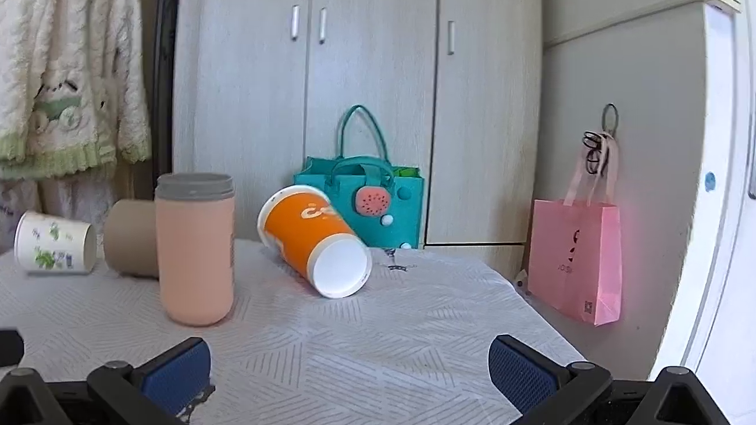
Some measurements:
Q1. Estimate the orange paper cup's real width, not how big it looks in the image. In cm, please.
A1. 6.5

Q2. Which would the camera see as farther away: the orange paper cup or the teal bag?
A2. teal bag

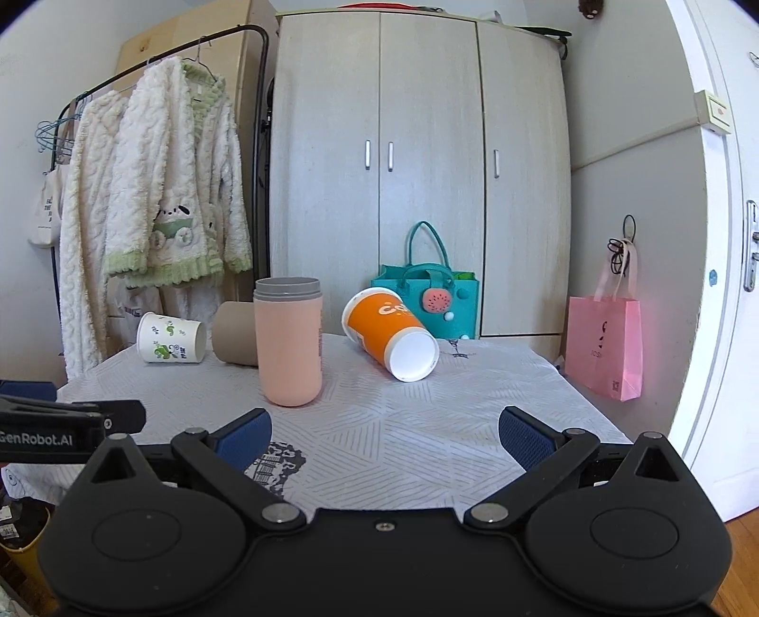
Q3. Which would the camera see as farther away: the orange paper cup or the teal bag?
A3. teal bag

